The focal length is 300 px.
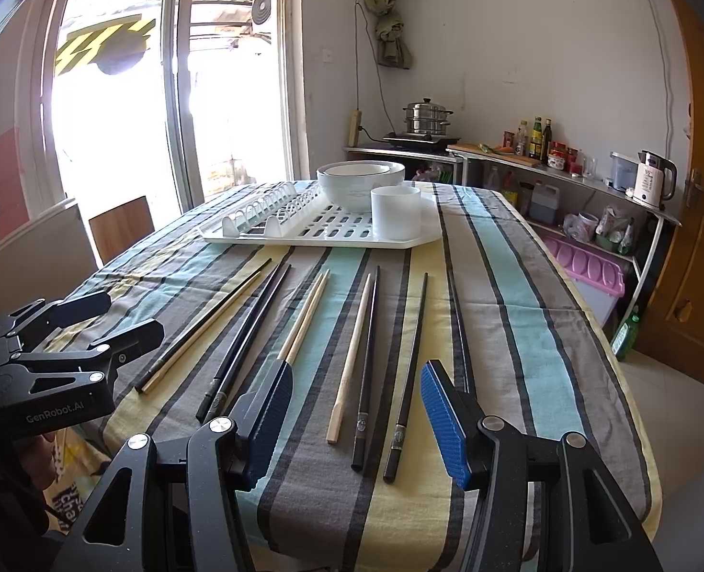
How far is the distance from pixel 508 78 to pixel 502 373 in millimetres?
1819

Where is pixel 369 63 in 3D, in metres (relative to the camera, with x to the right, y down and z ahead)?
(0.110, -1.418, 1.481)

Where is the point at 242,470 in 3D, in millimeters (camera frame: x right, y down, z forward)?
(-29, 48, 62)

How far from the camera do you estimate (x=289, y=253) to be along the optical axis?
387 millimetres

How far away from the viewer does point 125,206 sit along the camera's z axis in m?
0.939

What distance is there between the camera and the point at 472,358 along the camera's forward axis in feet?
0.722

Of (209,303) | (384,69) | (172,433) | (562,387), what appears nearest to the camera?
(172,433)

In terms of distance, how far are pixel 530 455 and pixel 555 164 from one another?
1.636 m

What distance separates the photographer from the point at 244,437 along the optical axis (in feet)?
0.232

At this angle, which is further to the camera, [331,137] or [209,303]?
[331,137]

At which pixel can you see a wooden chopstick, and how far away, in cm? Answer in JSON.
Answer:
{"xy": [352, 349], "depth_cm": 23.1}

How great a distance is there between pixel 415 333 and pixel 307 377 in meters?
0.099

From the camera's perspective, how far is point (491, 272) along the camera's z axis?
1.093 feet

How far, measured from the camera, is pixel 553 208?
1276 millimetres

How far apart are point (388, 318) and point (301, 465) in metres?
0.155

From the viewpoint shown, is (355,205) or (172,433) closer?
(172,433)

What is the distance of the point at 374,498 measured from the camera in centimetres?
13.1

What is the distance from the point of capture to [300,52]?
119.5 cm
